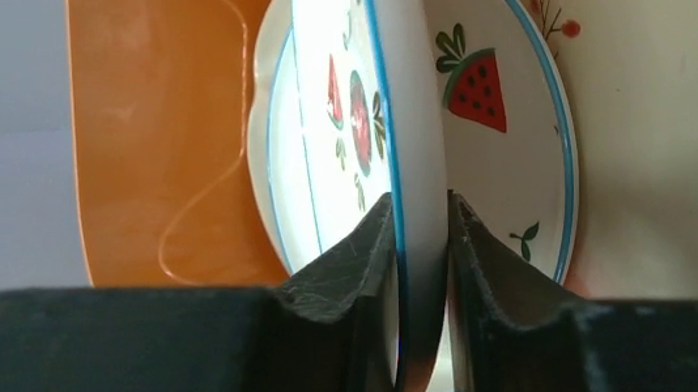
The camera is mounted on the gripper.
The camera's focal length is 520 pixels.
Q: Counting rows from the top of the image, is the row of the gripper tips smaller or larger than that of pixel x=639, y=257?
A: smaller
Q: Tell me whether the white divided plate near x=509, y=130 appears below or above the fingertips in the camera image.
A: above
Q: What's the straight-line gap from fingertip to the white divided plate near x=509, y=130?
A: 5.7 cm
